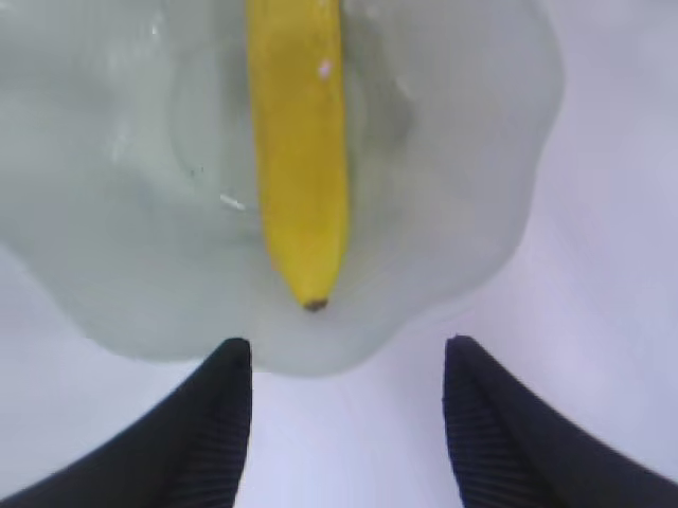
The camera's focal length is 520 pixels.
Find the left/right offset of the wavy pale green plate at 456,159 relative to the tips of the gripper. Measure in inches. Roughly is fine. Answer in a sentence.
Measured sideways from the fingers, the position of the wavy pale green plate at 456,159 is 2 in right.
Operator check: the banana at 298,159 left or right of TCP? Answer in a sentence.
With the gripper as reference, the banana at 298,159 sits to the left.
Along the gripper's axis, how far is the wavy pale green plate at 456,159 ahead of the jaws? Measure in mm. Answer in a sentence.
To be level with the wavy pale green plate at 456,159, the gripper must still advance 139 mm.
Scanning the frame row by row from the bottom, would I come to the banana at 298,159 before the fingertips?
No.
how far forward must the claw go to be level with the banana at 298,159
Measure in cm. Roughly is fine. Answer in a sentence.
Depth-wise, along the approach, the banana at 298,159 lies in front of the fingers by 10 cm.
